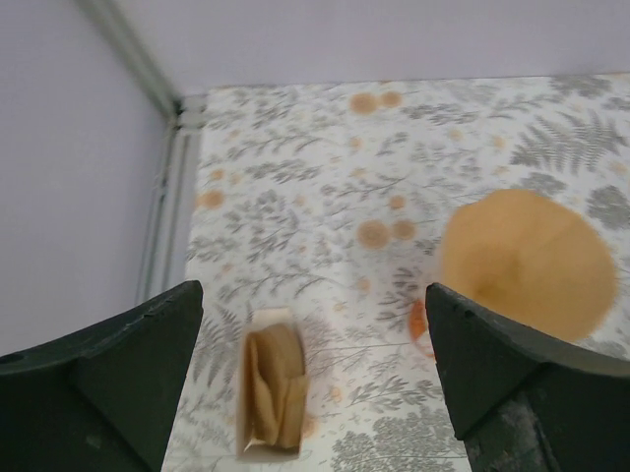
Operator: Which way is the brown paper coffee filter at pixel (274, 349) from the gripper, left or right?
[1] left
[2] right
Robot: [1]
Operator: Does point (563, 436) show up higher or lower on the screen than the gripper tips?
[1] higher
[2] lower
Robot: [2]
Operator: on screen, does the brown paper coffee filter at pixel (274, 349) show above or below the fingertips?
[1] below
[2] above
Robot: [1]
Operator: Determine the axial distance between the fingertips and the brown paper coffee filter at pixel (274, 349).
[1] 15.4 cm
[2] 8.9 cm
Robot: [2]
